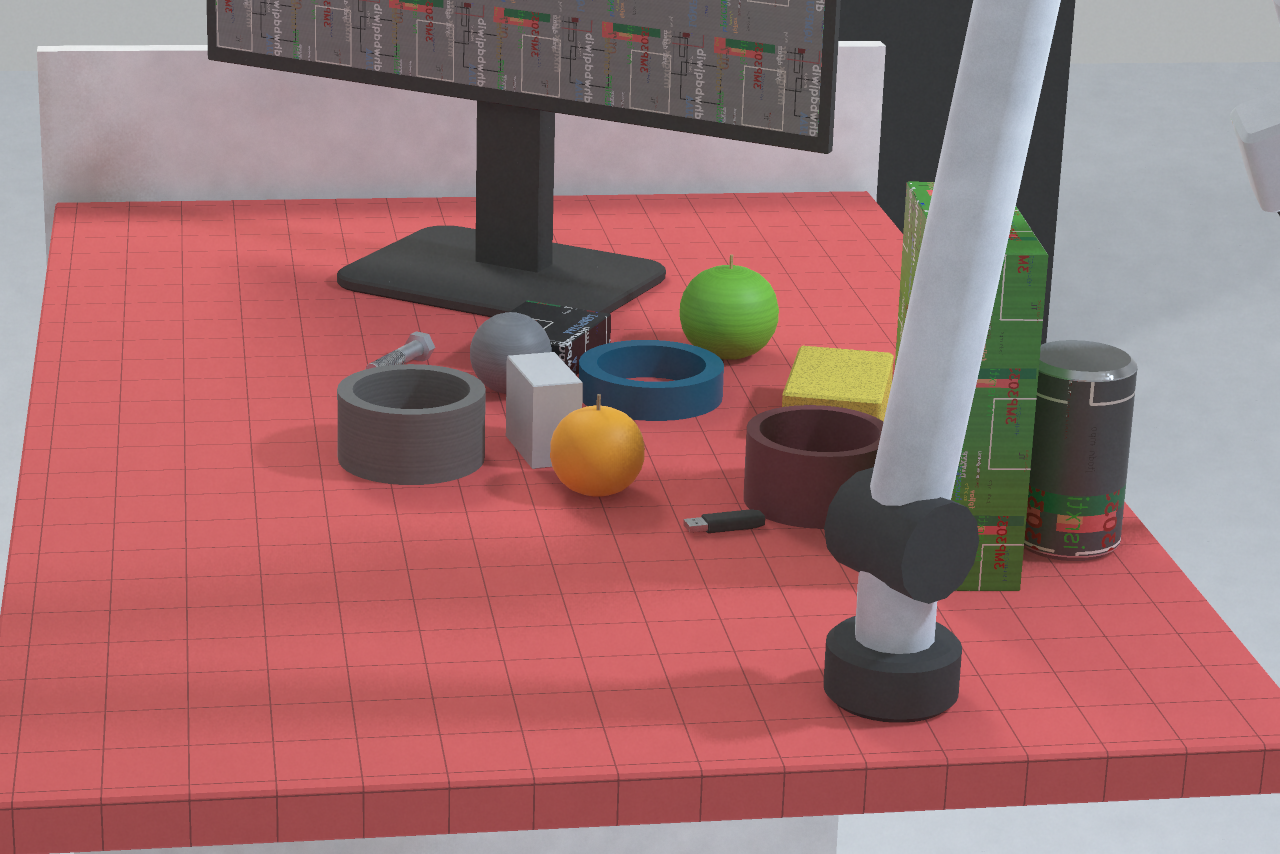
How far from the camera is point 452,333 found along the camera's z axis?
2.079 meters

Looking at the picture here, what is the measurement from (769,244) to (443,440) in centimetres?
59.3

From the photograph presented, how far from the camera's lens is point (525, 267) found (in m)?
2.195

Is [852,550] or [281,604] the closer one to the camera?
[852,550]

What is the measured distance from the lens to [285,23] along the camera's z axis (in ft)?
7.257

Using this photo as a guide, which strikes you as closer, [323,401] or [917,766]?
[917,766]

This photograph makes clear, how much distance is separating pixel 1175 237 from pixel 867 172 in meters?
2.995

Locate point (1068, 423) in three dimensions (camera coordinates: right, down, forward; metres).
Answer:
(0.255, -0.002, 1.679)

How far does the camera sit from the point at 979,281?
1446 mm

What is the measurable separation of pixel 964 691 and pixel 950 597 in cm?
12.6

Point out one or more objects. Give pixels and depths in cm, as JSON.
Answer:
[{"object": "can", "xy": [1080, 450], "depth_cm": 168.3}, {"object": "box", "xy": [538, 403], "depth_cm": 181.3}]

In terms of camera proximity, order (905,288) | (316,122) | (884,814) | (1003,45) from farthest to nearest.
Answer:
1. (884,814)
2. (316,122)
3. (905,288)
4. (1003,45)

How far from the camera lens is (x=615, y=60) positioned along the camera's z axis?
6.866 ft

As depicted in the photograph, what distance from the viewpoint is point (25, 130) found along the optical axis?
19.164ft

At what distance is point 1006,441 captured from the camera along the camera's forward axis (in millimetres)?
1633

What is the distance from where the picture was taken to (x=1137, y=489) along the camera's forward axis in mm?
4133

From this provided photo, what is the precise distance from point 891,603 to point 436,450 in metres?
0.408

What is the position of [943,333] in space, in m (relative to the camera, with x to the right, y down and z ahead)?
(0.156, -0.048, 1.451)
